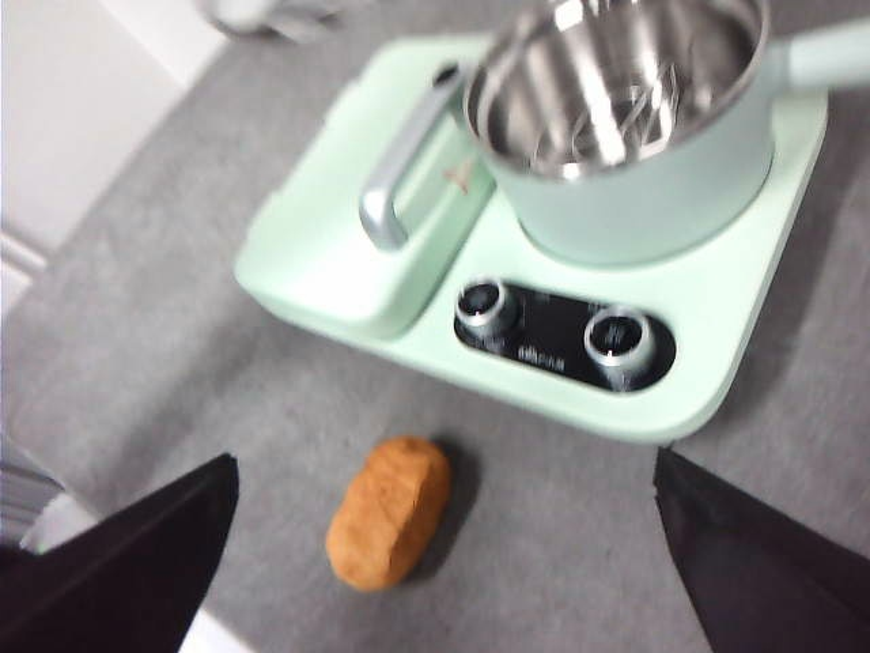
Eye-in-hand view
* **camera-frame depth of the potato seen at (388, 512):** 34.9cm
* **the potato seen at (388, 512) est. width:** 5.9cm
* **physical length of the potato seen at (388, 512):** 9.3cm
